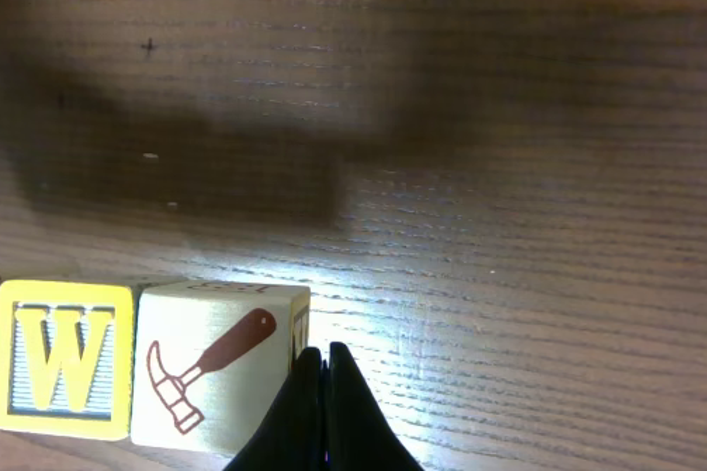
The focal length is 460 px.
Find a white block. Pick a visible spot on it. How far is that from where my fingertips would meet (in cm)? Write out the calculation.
Where the fingertips would meet: pixel (311, 383), depth ≈ 9.5 cm
White block: pixel (221, 331), depth ≈ 8.3 cm
Ahead = object depth - fingertip depth = 8.3 - 9.5 = -1.2 cm
Right of the fingertips ≈ -1.6 cm
Down from the fingertips ≈ -1.4 cm
Total distance = sqrt(ahead^2 + right^2 + down^2) = sqrt((-1.2)^2 + (-1.6)^2 + (-1.4)^2) = 2.4 cm
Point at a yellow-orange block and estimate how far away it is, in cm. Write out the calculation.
Position in the image: (61, 357)
Edges: (58, 435), (66, 281)
Span in the image = sqrt((66 - 58)^2 + (435 - 281)^2) = 154 px
True span ≈ 3.0 cm
Depth = focal length * true span / span in the image = 460 * 3.0 / 154 = 9.0 cm
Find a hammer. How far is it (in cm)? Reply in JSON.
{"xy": [249, 332], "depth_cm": 8.3}
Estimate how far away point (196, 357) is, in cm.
8.3
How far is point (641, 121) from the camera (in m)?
0.125
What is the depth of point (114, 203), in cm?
15.9
